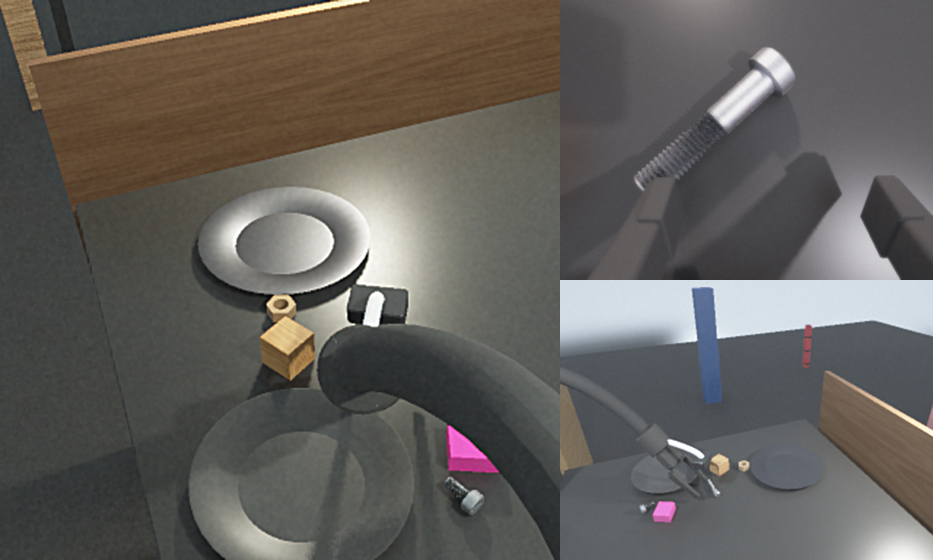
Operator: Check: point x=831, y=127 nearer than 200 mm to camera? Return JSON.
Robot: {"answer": true}
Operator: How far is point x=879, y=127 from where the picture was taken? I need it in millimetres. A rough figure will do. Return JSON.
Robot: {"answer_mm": 107}
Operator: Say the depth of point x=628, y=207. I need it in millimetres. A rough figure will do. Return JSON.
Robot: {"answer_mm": 99}
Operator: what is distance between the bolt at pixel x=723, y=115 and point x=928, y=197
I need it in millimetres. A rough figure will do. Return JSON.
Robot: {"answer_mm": 90}
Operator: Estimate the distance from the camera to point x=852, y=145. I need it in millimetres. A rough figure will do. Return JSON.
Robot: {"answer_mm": 106}
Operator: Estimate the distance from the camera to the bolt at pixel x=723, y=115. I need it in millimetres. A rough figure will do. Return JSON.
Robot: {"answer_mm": 90}
